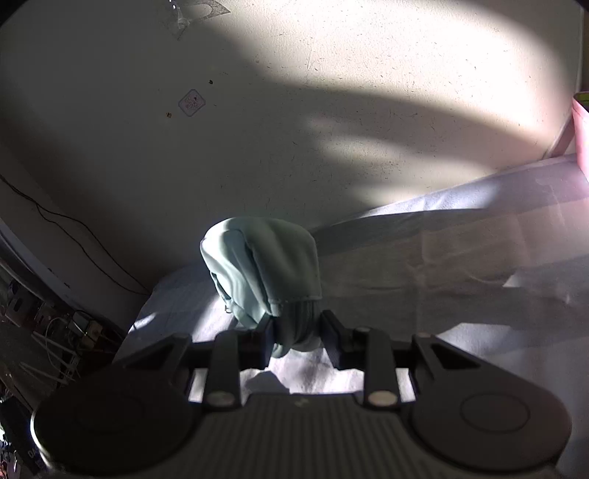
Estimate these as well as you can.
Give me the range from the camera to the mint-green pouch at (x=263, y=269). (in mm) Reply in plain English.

From where the picture was taken, the mint-green pouch at (x=263, y=269) is about 124 mm away.

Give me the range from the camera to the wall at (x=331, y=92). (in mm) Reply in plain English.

From where the picture was taken, the wall at (x=331, y=92) is about 217 mm away.

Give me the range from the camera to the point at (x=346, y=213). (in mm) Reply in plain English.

From where the picture was taken, the point at (x=346, y=213) is about 324 mm away.

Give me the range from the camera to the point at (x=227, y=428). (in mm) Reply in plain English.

From where the picture was taken, the point at (x=227, y=428) is about 46 mm away.

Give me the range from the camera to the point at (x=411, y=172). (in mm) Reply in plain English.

From where the picture was taken, the point at (x=411, y=172) is about 257 mm away.

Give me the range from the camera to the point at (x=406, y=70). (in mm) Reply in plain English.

From where the picture was taken, the point at (x=406, y=70) is about 180 mm away.

